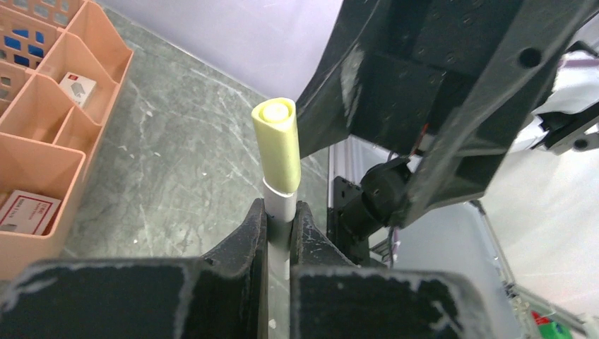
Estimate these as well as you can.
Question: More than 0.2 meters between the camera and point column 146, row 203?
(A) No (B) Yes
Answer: B

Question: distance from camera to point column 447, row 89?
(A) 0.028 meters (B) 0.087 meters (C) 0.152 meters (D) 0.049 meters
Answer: C

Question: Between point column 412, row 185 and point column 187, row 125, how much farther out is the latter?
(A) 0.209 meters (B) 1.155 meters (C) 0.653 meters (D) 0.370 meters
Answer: D

